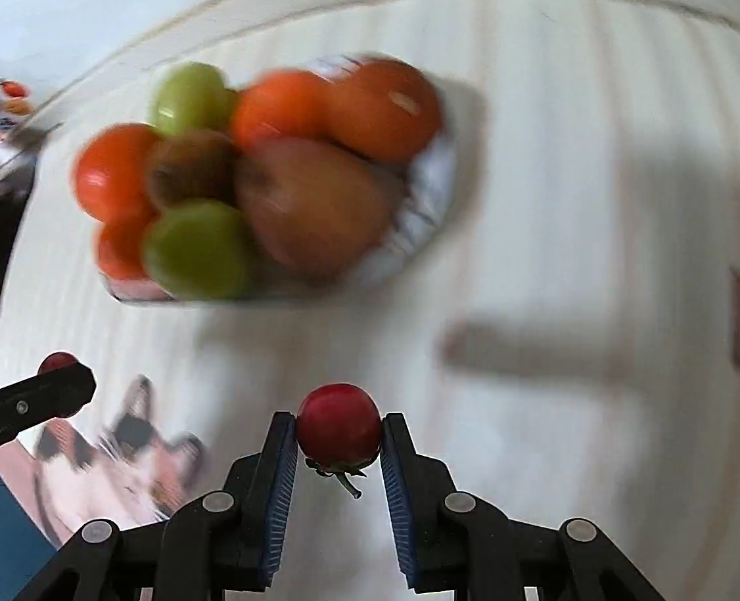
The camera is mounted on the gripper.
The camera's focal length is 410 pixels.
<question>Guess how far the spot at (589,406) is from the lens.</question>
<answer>16 centimeters</answer>
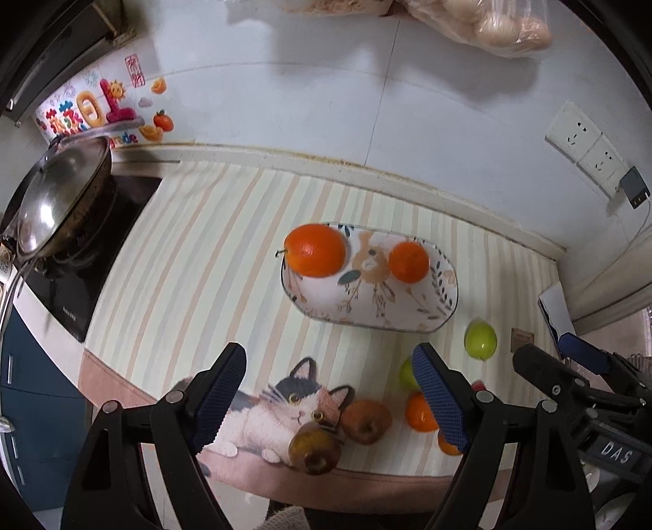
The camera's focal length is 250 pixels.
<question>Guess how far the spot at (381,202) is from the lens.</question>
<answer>45 centimeters</answer>
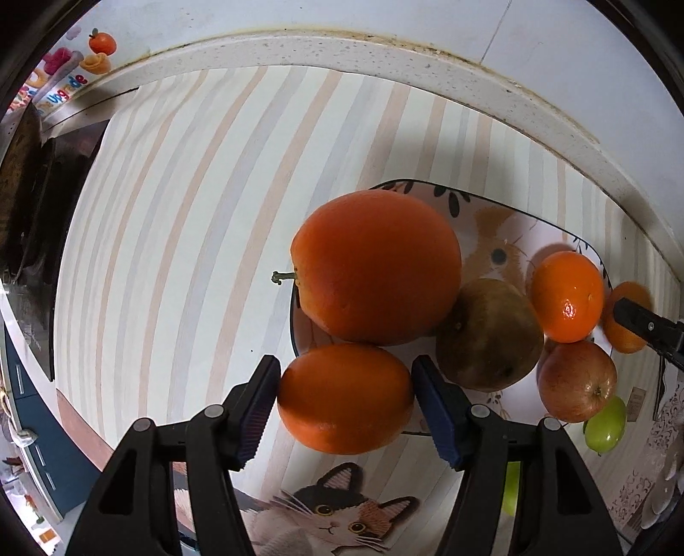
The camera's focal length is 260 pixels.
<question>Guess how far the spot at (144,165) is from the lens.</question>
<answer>19 centimeters</answer>
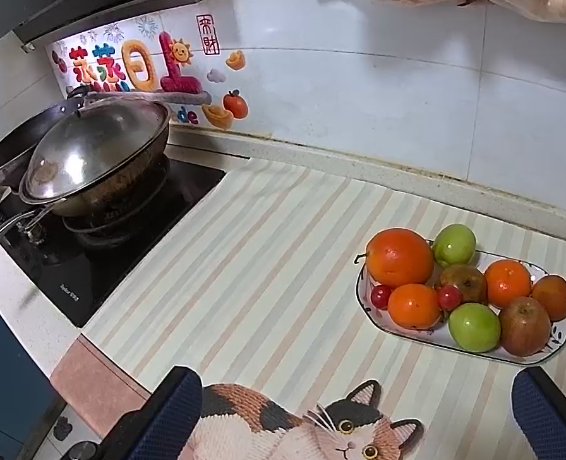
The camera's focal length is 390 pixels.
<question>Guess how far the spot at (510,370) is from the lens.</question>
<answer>37 centimeters</answer>
